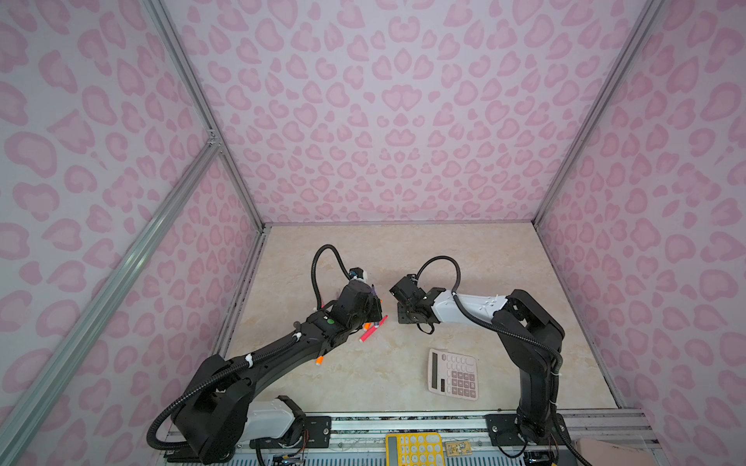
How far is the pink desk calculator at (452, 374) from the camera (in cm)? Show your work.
Physical size ≈ 11.6 cm
Edge pixels: (449, 395), (456, 353)
Size in the image = √((456 − 449)² + (395 − 353)²) = 43 px
Focal length ≈ 290 px
Distance = focal length × physical size ÷ size in the image = 290 × 11.6 ÷ 43 = 78.2 cm
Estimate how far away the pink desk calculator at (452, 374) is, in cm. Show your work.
Physical size ≈ 14.7 cm
Edge pixels: (427, 370), (477, 379)
Size in the image = √((477 − 427)² + (379 − 370)²) = 51 px
Distance = focal length × physical size ÷ size in the image = 290 × 14.7 ÷ 51 = 83.6 cm
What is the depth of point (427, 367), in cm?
81.5
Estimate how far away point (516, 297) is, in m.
0.54
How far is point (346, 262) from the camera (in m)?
1.11
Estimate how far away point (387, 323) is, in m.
0.95
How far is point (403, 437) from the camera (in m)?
0.73
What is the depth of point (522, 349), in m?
0.50
